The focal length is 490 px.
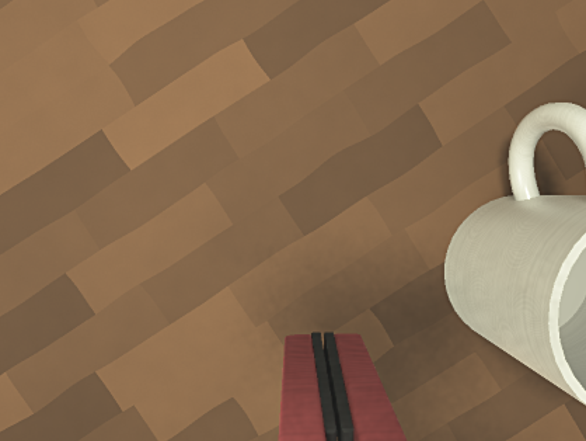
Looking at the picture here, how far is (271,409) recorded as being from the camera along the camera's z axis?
0.798 ft

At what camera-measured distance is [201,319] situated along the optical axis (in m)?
0.24

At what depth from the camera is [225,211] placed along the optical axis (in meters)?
0.24

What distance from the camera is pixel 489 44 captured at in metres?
0.24

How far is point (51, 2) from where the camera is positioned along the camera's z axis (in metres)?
0.23

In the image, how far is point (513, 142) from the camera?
21.2cm

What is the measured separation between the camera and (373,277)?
0.24 m
